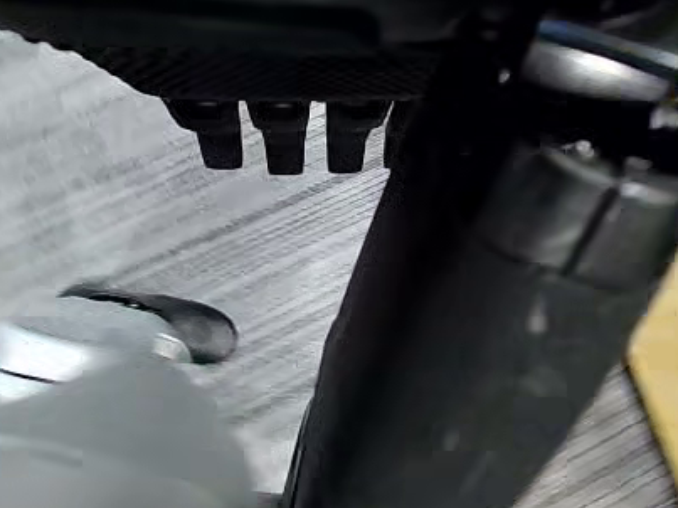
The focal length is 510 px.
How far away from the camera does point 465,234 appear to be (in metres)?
0.051

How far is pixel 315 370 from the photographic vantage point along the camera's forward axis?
598 millimetres

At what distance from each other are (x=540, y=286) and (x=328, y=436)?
1.44 inches

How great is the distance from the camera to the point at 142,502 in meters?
0.141

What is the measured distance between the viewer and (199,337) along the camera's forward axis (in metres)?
0.512

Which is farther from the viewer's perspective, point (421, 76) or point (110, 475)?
point (110, 475)

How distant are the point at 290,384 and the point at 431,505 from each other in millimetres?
544

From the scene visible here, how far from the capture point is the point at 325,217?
608 millimetres

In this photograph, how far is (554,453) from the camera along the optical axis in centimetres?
6.1

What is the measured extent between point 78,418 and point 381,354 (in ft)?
0.508

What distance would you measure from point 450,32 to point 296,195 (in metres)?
0.557

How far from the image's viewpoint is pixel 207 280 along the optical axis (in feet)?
1.908

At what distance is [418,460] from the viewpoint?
0.062m

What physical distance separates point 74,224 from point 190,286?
14.4 centimetres

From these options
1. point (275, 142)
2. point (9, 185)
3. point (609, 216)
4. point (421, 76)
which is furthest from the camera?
point (9, 185)

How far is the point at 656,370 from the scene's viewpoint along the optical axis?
0.586 metres

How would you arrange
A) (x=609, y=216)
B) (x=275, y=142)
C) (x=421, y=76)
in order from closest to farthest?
(x=609, y=216) < (x=421, y=76) < (x=275, y=142)

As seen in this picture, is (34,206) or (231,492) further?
(34,206)

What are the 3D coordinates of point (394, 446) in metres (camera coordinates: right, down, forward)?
(0.007, 0.023, 0.063)

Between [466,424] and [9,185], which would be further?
[9,185]

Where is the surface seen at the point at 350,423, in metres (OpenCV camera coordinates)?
(0.001, 0.022, 0.066)

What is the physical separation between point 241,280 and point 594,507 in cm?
52.5

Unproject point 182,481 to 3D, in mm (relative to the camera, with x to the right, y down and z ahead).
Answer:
(-49, 71, 157)
